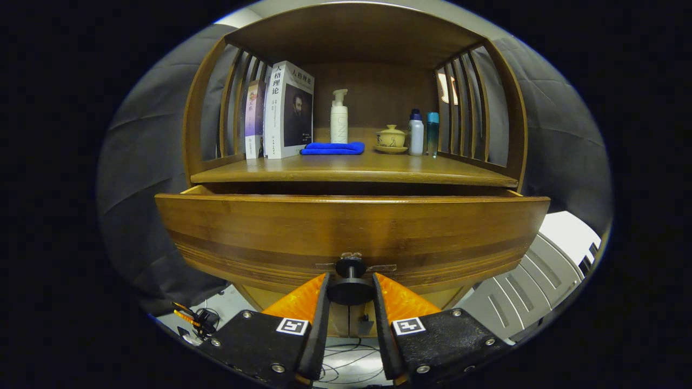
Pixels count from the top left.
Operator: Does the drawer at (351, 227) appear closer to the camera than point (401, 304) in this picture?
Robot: no
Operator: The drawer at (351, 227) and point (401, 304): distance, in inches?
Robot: Approximately 3.0 in.
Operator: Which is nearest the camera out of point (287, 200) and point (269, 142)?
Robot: Point (287, 200), by the look of it.
